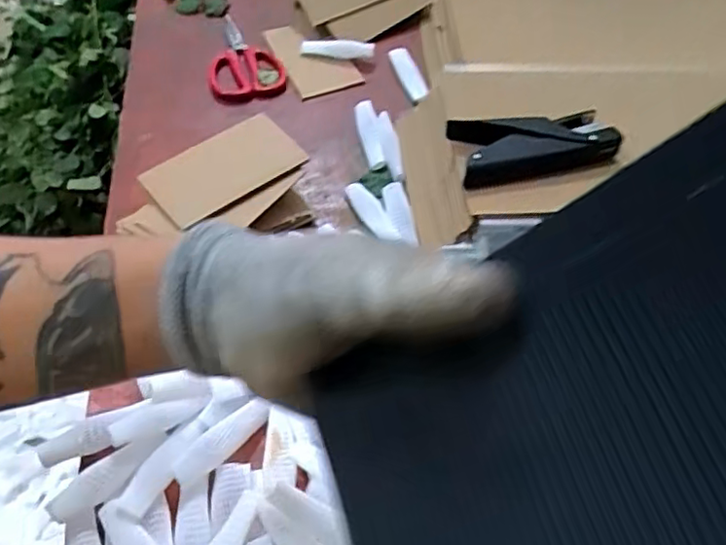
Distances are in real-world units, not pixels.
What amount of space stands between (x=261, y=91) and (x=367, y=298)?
60.1 centimetres

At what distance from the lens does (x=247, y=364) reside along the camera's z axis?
0.717ft

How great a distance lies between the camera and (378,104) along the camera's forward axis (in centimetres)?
72.8

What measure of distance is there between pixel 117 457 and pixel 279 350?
12.03 inches

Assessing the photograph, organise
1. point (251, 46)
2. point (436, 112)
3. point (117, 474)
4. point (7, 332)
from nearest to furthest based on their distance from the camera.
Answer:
point (7, 332) < point (117, 474) < point (436, 112) < point (251, 46)

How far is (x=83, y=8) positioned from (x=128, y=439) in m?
1.246

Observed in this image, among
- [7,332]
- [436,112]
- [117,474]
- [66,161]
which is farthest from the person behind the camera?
[66,161]

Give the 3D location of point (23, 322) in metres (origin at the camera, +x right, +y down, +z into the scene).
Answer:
(-0.141, 0.021, 0.258)

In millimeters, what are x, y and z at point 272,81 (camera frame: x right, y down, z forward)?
(-107, -228, 742)

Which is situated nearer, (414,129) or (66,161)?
(414,129)

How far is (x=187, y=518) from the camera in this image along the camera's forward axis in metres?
0.433

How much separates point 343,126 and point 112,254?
1.587ft

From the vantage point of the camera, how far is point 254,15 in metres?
0.816

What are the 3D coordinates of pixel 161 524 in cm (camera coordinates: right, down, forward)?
(-13.8, 17.2, 42.6)

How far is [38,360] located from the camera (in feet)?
0.845

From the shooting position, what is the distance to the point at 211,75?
756mm

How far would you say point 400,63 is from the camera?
2.515 feet

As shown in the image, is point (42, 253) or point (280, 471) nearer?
point (42, 253)

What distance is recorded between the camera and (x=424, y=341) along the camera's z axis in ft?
0.595

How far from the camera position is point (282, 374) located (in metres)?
0.213

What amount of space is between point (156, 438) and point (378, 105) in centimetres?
45.0

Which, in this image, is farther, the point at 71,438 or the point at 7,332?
the point at 71,438

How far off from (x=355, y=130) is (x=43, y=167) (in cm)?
71.2
